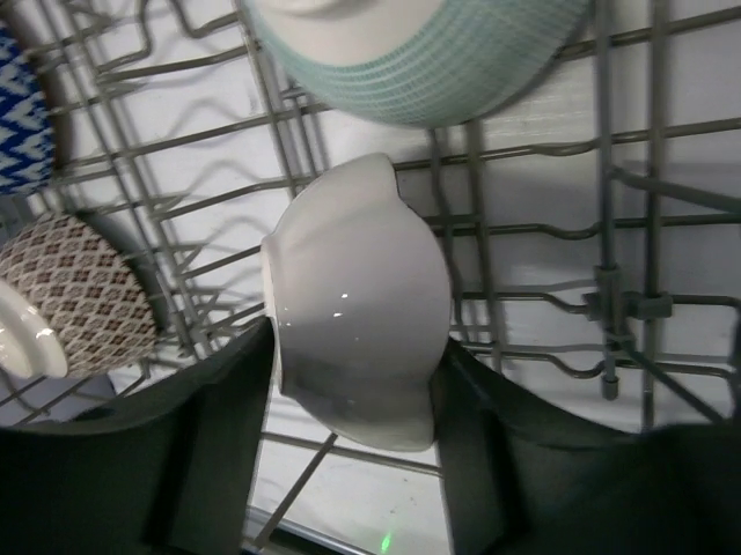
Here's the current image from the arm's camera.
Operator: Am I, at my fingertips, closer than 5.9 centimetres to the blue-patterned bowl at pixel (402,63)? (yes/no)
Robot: no
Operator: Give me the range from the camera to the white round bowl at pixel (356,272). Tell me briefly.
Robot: Roughly 11.9 centimetres.
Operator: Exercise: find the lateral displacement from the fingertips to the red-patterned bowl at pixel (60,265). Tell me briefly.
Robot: About 17.3 centimetres left, I think.
